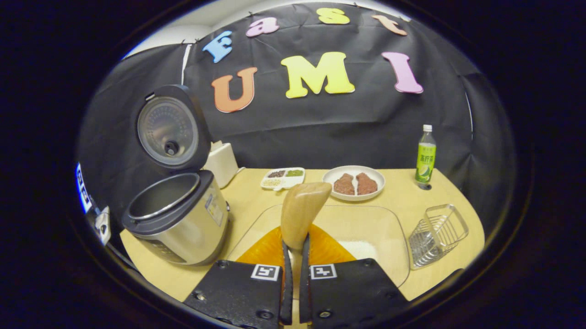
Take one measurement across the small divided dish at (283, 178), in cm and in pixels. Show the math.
Actual span: about 17.1 cm
Opposite edges: (261, 181), (304, 177)
Span in pixels = sqrt((304 - 261)^2 + (181 - 177)^2) = 43 px
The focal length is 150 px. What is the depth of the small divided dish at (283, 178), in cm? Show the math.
Distance from the camera = focal length * actual span / span in pixels = 150 * 17.1 / 43 = 59.7 cm
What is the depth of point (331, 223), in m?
0.311
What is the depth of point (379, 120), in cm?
59.3
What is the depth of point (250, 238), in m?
0.286
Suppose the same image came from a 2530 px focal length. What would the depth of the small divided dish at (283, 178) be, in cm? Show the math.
Distance from the camera = focal length * actual span / span in pixels = 2530 * 17.1 / 43 = 1006.1 cm
